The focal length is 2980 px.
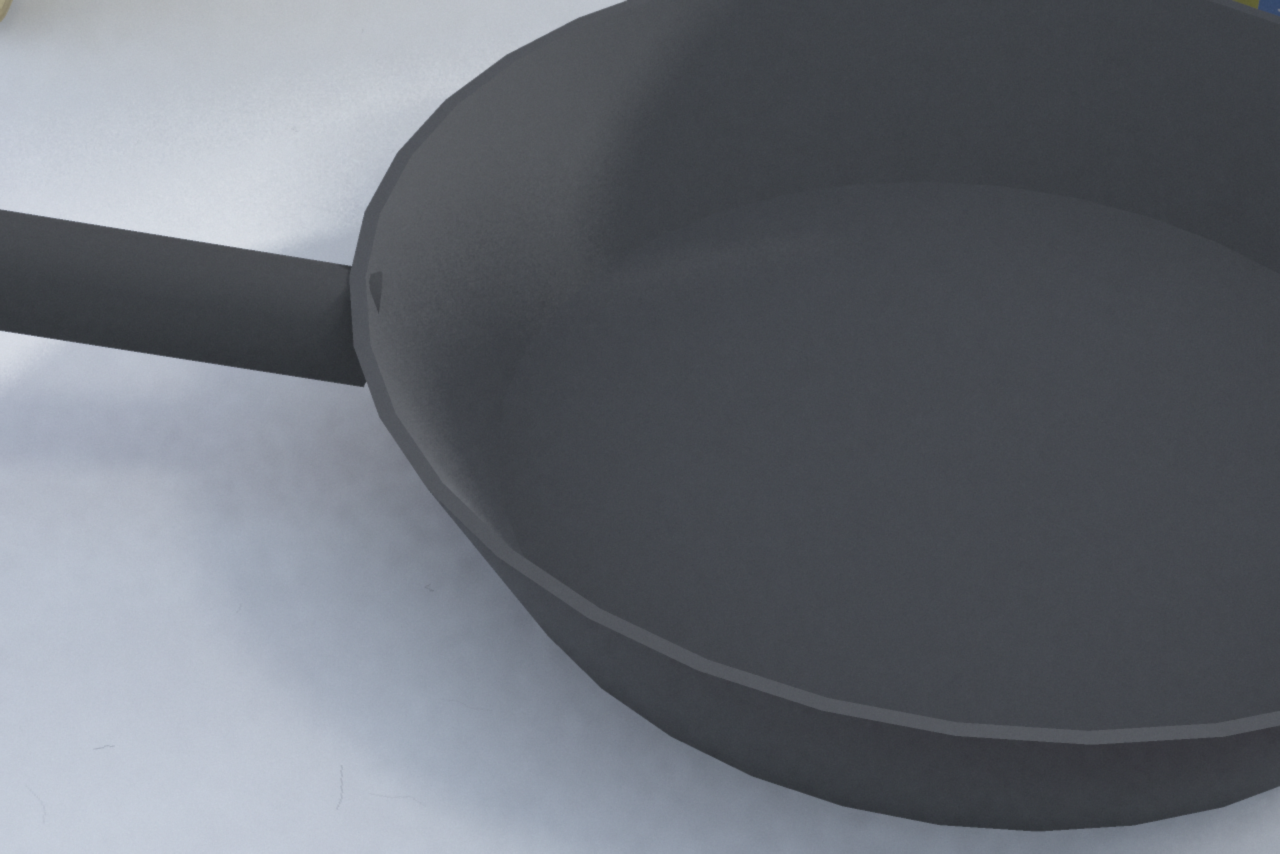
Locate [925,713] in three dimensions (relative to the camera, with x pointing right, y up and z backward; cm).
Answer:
(5.0, -5.0, -52.1)

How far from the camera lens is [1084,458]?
577 millimetres

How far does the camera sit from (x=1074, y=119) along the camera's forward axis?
25.36 inches

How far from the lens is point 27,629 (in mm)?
537

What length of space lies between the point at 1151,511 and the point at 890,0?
14.0 centimetres

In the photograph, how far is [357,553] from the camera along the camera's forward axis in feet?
1.822

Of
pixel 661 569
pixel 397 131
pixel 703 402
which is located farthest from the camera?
pixel 397 131

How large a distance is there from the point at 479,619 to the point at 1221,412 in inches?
6.17

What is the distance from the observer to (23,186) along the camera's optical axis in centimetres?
64.5

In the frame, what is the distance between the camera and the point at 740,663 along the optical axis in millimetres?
529

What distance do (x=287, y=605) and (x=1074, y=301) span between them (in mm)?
181

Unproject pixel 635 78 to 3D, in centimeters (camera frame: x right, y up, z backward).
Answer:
(-0.1, 7.3, -62.5)

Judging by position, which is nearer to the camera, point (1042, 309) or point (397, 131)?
point (1042, 309)

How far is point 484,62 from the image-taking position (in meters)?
0.689

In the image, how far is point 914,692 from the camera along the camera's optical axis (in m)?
0.525

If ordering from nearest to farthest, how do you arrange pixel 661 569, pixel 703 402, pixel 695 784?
pixel 695 784 < pixel 661 569 < pixel 703 402

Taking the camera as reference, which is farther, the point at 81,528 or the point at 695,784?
the point at 81,528

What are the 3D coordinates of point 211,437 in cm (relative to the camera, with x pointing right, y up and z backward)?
(-8.4, -0.2, -58.0)

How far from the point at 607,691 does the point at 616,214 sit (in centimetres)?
13.3

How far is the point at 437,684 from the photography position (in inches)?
20.82

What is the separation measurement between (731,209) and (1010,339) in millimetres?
71

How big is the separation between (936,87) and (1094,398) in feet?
0.299
